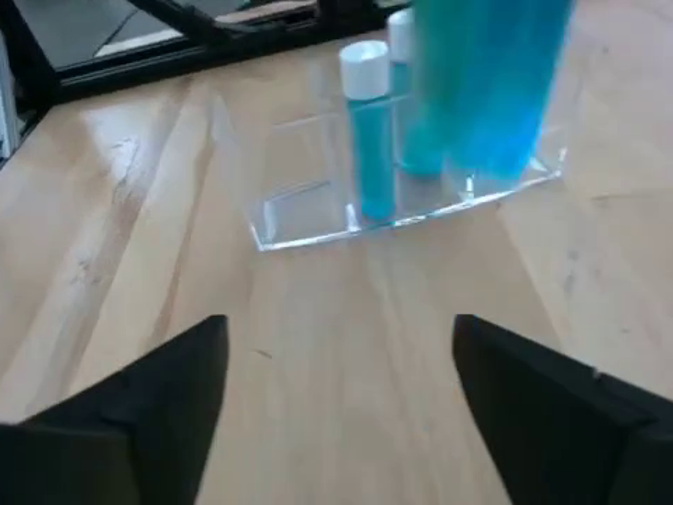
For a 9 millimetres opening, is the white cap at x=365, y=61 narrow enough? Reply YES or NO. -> NO
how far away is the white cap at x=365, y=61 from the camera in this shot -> About 202 millimetres from the camera.
